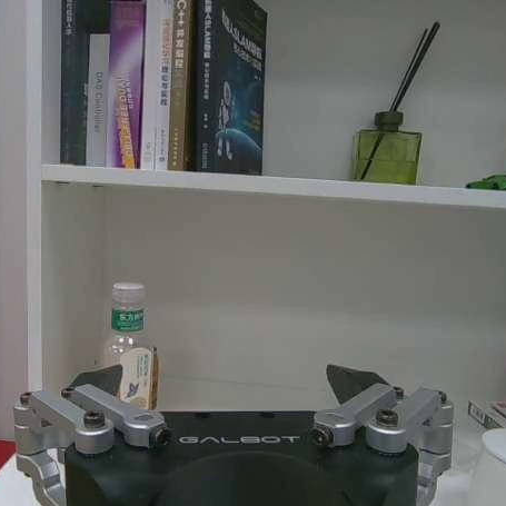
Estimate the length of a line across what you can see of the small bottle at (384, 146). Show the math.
Actual span ~ 8.8 cm
Edge pixels: (356, 144), (419, 150)
Apparent span = sqrt((419 - 356)**2 + (150 - 144)**2) = 63 px
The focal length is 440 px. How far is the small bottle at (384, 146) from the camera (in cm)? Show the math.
Distance = focal length * actual span / apparent span = 440 * 8.8 / 63 = 61.5 cm
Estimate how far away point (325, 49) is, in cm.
64.7
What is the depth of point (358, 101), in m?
0.656
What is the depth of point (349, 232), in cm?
68.9
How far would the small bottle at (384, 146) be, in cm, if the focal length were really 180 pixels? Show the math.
Distance = focal length * actual span / apparent span = 180 * 8.8 / 63 = 25.1 cm
